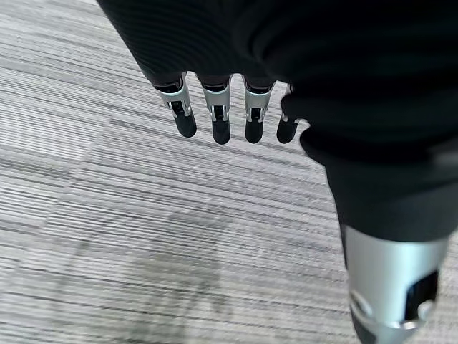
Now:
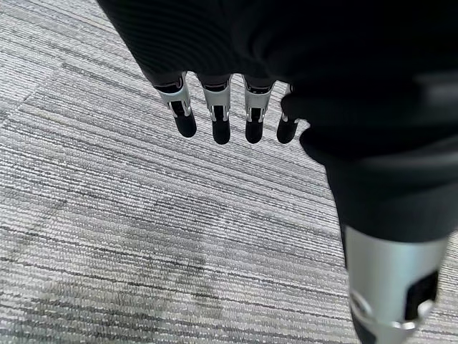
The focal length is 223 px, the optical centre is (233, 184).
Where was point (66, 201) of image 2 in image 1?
[129, 247]
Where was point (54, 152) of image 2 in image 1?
[114, 203]
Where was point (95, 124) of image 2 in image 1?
[143, 172]
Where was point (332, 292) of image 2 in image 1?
hidden
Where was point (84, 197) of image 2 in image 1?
[143, 241]
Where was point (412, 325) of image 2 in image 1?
on the gripper
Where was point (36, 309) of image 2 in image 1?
out of view
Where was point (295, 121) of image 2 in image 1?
on the gripper
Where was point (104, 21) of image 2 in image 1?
[137, 73]
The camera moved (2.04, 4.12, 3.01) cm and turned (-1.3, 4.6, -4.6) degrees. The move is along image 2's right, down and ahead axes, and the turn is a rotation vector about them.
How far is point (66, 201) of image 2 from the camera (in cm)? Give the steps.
In image 1: (129, 247)
Lens distortion: small
Without the rotation = (129, 247) rotated by (1.3, -4.6, 4.6) degrees = (102, 235)
Disparity in x = 102 − 66 = 36 px
Pixels from centre = 102 − 233 = -131 px
Depth = (focal length × move right − pixels from centre × move ahead) / disparity = (223 × 2.04 − (-131) × 3.01) / 36 = (454.92 − (-394.31)) / 36 = 849.23 / 36 = 23.6 cm
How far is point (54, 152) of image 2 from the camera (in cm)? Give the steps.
In image 1: (114, 203)
Lens distortion: small
Without the rotation = (114, 203) rotated by (1.3, -4.6, 4.6) degrees = (89, 188)
Disparity in y = 188 − 152 = 36 px
Pixels from centre = 188 − 184 = 4 px
Depth = (focal length × move down − pixels from centre × move ahead) / disparity = (223 × 4.12 − 4 × 3.01) / 36 = (918.76 − 12.04) / 36 = 906.72 / 36 = 25.2 cm
